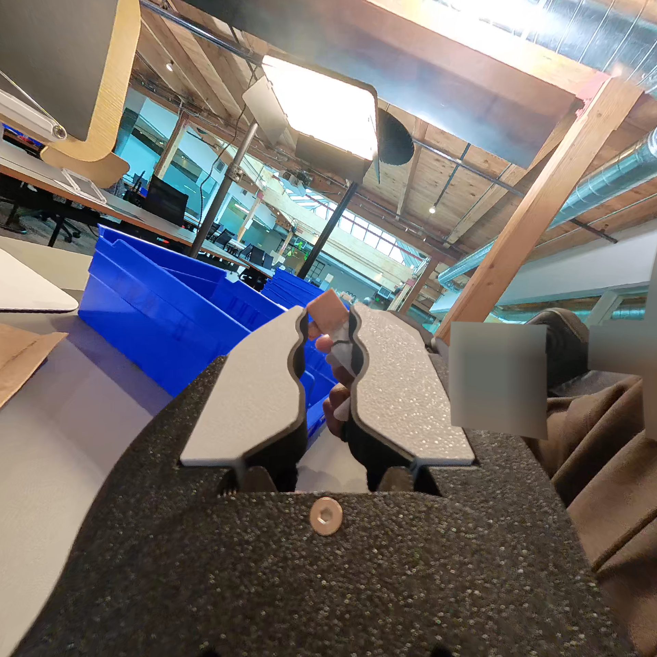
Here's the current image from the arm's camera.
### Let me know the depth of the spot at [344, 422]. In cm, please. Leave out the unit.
22.4

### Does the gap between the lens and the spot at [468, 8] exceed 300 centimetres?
no

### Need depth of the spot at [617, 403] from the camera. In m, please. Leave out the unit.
0.290

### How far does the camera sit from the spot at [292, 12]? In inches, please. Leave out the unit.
86.8

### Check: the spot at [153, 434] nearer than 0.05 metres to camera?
no

